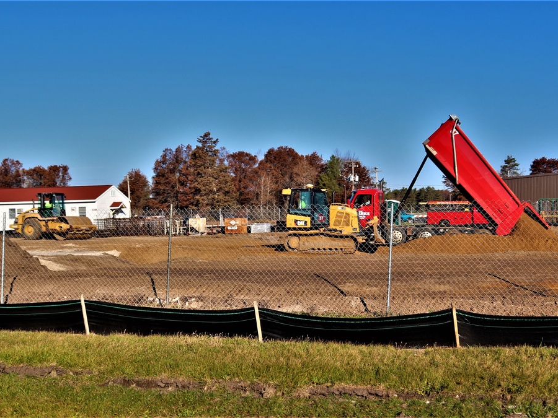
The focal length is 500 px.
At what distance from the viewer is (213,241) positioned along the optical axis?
25.9m

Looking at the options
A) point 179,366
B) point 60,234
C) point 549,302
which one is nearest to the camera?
point 179,366

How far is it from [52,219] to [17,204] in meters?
24.0

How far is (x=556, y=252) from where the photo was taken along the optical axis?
55.3ft

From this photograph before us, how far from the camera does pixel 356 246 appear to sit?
64.0 feet

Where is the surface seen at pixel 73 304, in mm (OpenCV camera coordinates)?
(-3294, 1542, 8114)

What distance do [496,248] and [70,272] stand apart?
13914 mm

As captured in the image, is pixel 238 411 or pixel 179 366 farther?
pixel 179 366

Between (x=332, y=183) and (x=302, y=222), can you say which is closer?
(x=302, y=222)

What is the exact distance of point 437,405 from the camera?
5.16m

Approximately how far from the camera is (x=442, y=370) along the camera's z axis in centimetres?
587

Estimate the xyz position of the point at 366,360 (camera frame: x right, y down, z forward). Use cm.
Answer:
(110, 189, 624)

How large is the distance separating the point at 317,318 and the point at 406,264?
869cm

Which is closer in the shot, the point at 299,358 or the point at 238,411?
the point at 238,411

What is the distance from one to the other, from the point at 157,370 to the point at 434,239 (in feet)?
48.3

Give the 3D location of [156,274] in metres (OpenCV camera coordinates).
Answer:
(-3.28, 1.74, 13.51)

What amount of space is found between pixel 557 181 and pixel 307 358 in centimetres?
4567

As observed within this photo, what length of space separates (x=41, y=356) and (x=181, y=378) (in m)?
2.22

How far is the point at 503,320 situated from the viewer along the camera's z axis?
6676 millimetres

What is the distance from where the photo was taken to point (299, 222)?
66.1 ft

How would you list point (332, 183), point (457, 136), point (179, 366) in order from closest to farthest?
point (179, 366) → point (457, 136) → point (332, 183)

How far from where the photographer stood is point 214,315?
7509 millimetres

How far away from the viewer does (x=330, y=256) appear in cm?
1808
